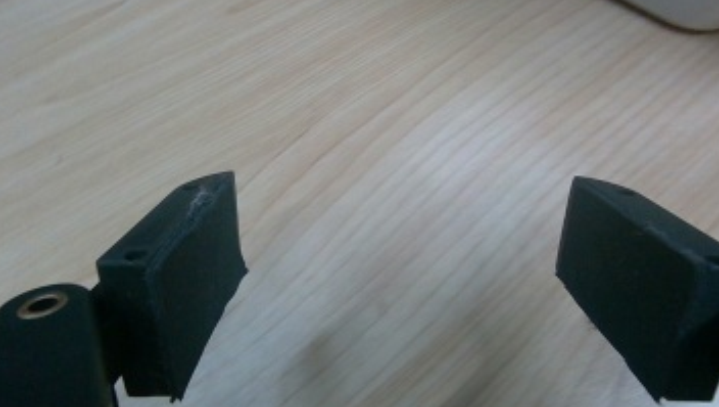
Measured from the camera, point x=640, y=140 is 0.148 m away.
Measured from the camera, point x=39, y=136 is 0.184 m away.
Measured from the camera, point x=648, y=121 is 0.152 m away.
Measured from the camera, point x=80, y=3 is 0.236 m away.
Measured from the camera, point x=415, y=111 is 0.168 m away.
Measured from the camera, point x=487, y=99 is 0.166 m away.
